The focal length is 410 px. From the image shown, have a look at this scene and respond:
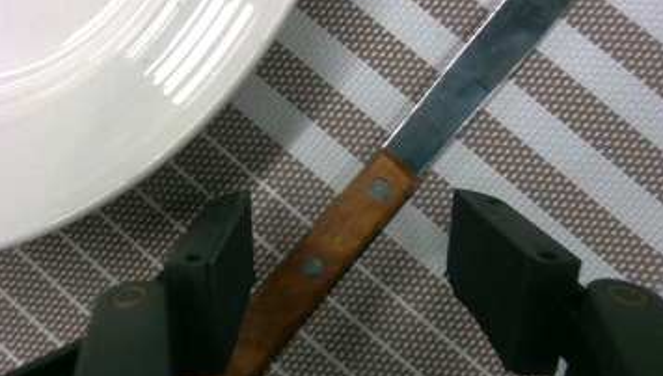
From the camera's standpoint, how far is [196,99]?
90mm

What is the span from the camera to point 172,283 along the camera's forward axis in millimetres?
66

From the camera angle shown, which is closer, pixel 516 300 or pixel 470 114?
pixel 516 300

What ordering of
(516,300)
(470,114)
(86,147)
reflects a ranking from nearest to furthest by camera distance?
(516,300) < (86,147) < (470,114)

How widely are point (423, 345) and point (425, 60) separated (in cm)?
8.3

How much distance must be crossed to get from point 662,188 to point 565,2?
0.196ft

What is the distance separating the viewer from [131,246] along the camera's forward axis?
4.73 inches

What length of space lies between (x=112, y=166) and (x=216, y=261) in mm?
42

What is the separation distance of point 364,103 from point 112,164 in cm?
6.9

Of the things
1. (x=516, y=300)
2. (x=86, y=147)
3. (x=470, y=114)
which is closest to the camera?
(x=516, y=300)

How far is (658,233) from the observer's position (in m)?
0.12

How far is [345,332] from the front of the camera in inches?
4.70

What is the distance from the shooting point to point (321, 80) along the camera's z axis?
120mm

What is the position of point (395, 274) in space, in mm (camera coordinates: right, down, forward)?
(19, 25, 119)

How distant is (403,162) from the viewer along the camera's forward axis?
11.6 centimetres

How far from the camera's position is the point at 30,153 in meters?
0.10

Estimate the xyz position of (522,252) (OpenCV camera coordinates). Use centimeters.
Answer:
(3.2, 1.1, 6.9)

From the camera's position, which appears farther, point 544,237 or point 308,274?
point 308,274

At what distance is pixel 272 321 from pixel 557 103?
10.0cm

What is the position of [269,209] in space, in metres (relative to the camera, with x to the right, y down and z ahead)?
(-0.019, 0.006, 0.120)

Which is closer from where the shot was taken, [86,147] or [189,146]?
[86,147]

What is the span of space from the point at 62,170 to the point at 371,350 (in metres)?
0.10

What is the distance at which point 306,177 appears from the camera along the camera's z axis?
0.12 m
